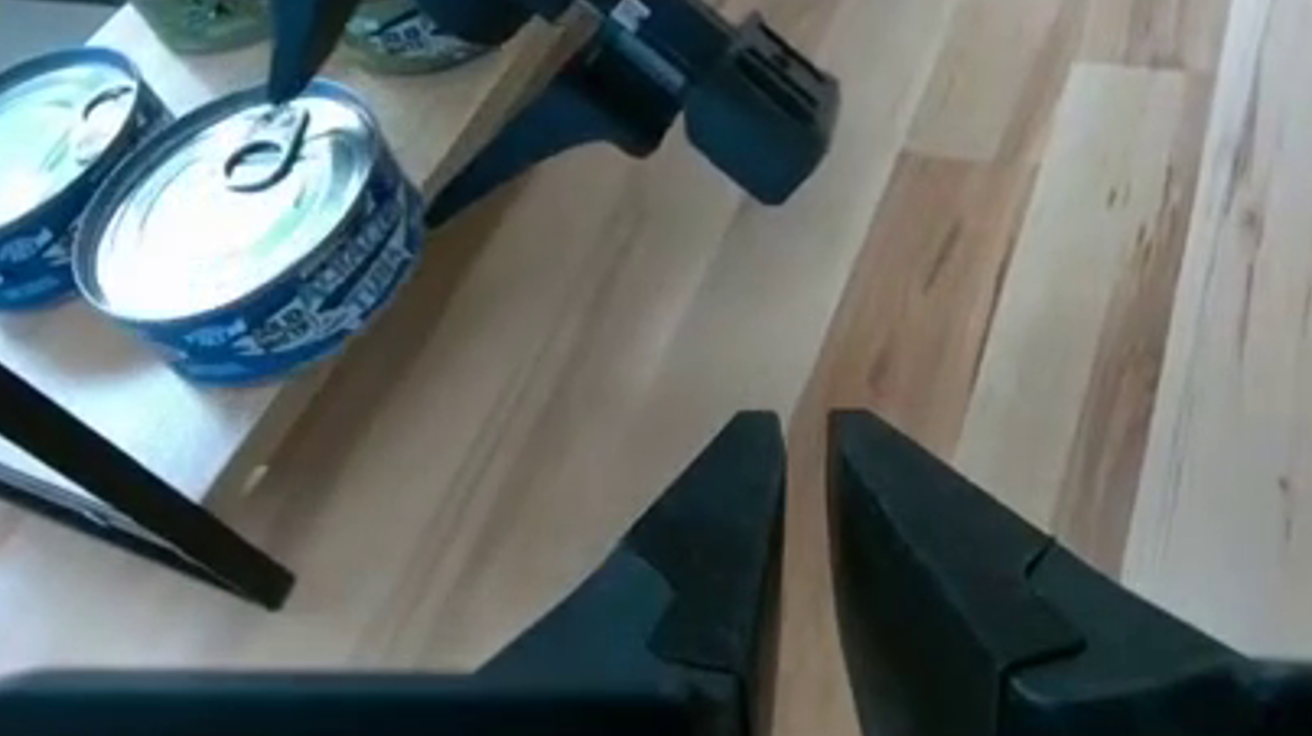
Operator: Check whether the width of the blue-sided tin at (249,232) is under 0.03 metres. (yes/no)
Robot: no
Operator: Estimate how far from the lens the blue-sided tin at (249,232) is. I need it in metres. Digits only.
Robot: 0.269
